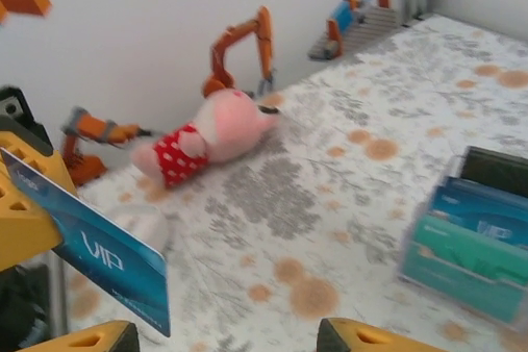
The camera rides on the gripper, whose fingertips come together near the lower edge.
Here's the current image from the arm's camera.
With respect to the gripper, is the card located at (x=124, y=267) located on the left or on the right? left
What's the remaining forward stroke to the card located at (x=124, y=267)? 0.053m
